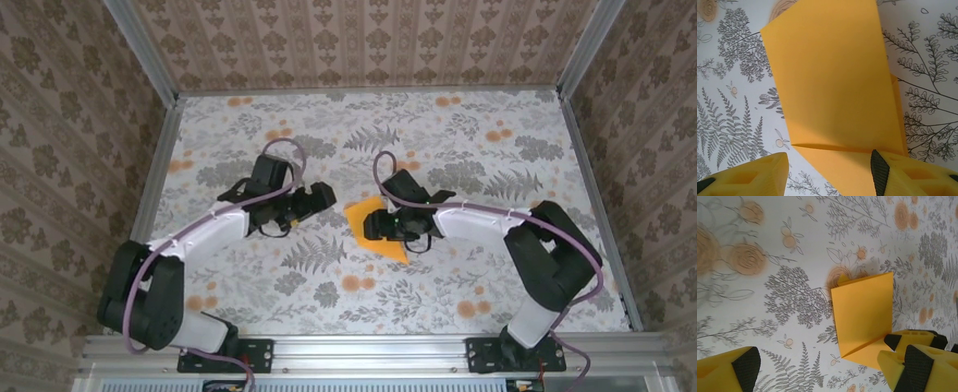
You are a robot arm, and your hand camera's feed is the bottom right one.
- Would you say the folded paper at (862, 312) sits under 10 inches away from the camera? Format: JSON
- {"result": true}
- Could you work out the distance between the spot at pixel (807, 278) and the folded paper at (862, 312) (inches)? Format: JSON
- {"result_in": 3.5}
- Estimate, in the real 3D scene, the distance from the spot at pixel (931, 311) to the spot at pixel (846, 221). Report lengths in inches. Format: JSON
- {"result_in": 12.6}
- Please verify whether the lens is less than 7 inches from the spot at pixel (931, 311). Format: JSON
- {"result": false}
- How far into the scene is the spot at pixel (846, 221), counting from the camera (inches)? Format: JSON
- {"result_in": 7.7}
